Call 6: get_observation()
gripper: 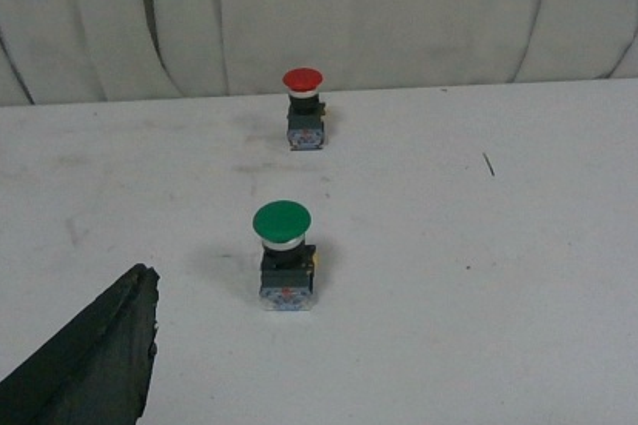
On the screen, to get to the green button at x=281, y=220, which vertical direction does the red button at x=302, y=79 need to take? down
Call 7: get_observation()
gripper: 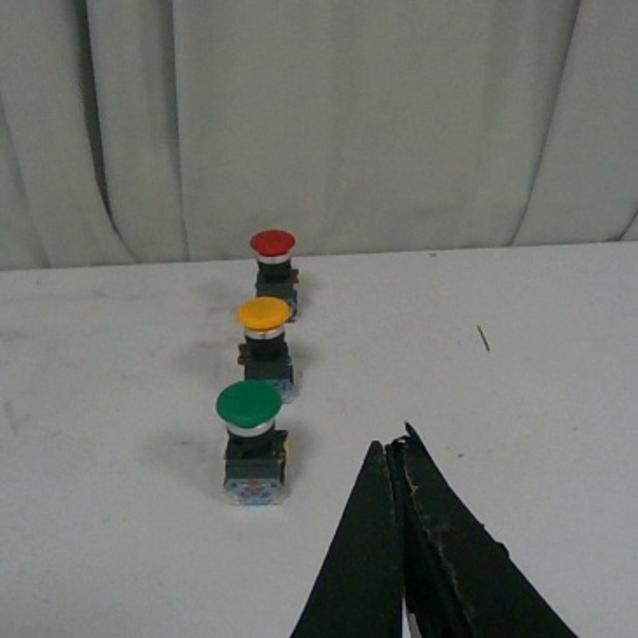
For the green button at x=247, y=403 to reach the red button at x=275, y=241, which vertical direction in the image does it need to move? up
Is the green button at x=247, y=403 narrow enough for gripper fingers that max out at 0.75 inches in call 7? no
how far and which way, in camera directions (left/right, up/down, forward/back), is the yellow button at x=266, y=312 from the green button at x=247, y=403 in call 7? right 0.2 inches, up 2.0 inches, forward 3.3 inches
